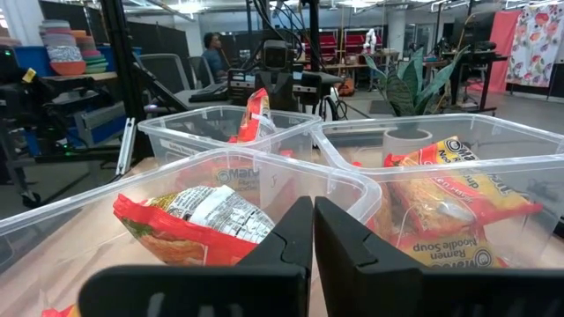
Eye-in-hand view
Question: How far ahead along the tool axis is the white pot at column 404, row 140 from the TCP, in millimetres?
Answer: 320

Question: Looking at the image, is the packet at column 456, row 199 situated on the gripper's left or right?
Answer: right

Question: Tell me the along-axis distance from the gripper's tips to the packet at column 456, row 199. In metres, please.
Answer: 0.143

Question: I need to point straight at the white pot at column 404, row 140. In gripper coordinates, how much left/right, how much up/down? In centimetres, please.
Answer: 17.0 right and 6.7 down

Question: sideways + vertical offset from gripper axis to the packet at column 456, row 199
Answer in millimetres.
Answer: 152 right and 73 down

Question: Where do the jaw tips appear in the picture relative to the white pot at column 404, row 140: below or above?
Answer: below

